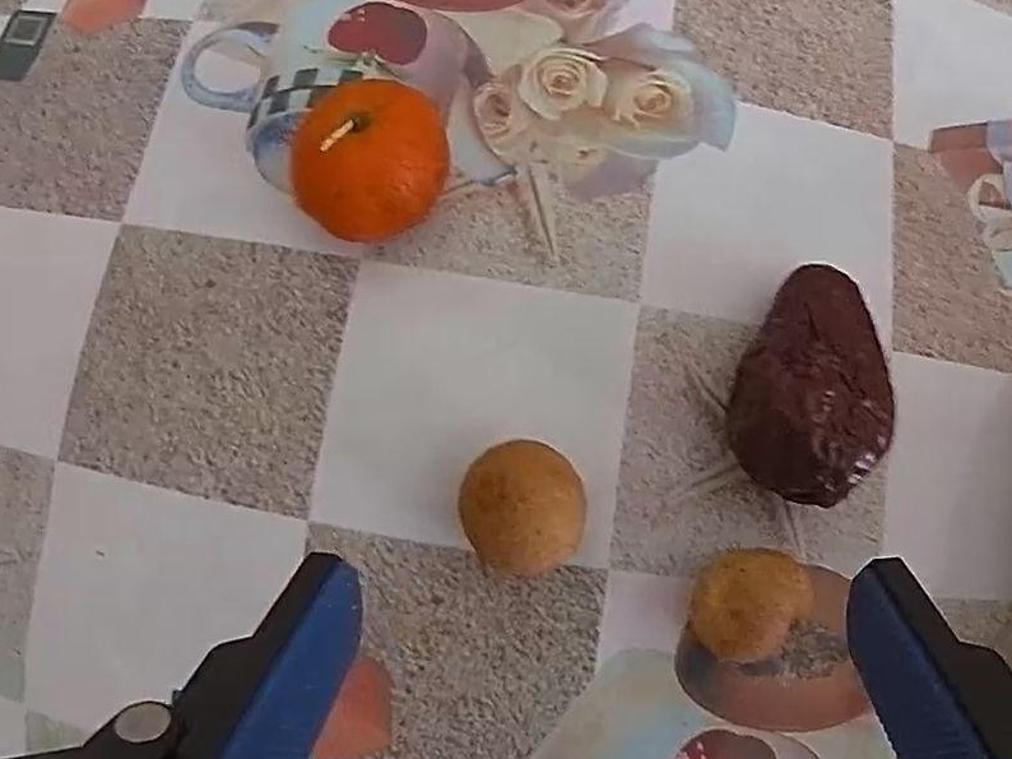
Picture this frame reflected across its horizontal center line. On which side of the dark brown fruit at x=813, y=396, left or right, does the orange at x=367, y=153 land?
left
Where would the dark brown fruit at x=813, y=396 land, top or bottom, once the image is given a quarter-turn clockwise?
bottom
